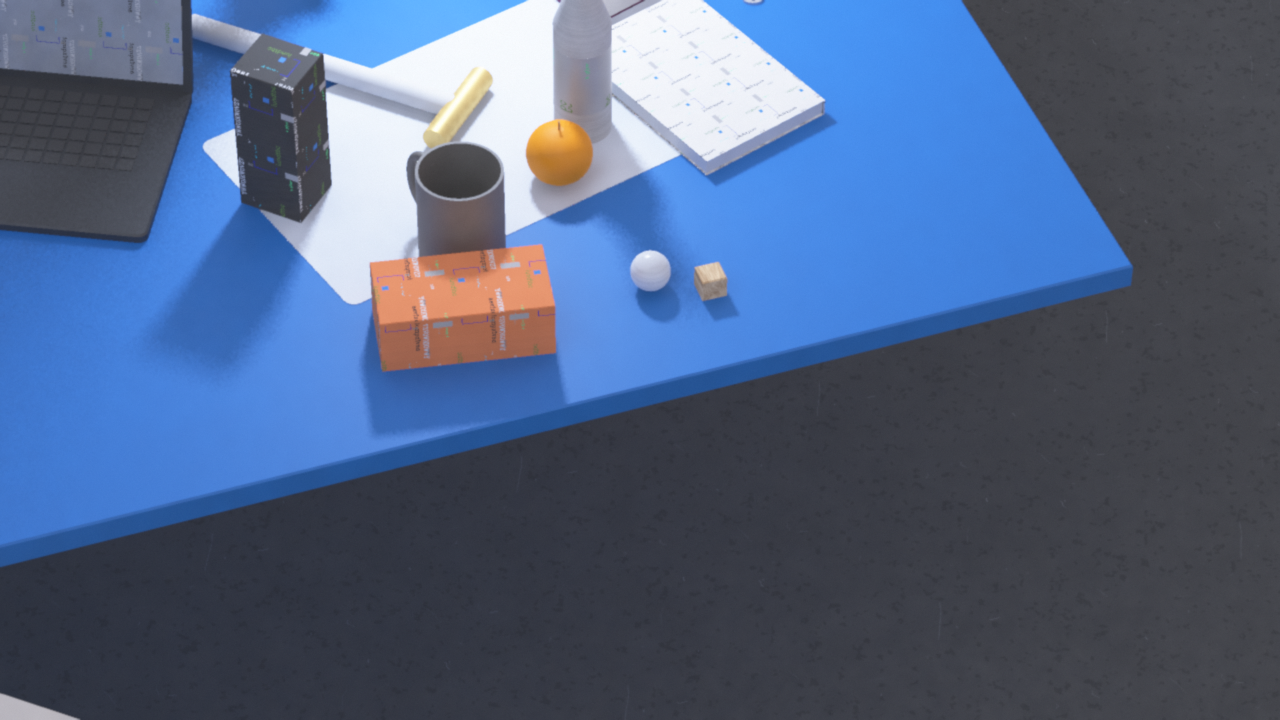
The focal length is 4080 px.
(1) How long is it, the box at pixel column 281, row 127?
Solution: 0.19 metres
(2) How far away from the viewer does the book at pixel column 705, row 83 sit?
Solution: 4.21 metres
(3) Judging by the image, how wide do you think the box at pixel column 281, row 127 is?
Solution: 0.09 metres
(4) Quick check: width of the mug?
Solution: 0.09 metres
